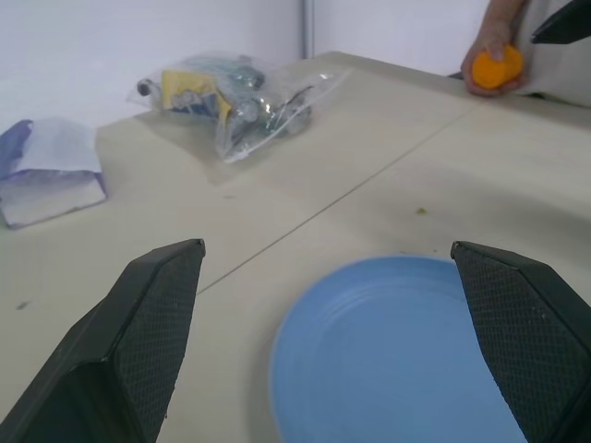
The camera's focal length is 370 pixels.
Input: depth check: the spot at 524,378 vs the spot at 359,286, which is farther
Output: The spot at 359,286.
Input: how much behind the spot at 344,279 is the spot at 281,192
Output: 0.139 m.
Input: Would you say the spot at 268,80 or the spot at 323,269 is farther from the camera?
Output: The spot at 268,80.
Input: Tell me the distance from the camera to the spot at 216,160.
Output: 0.499 m.
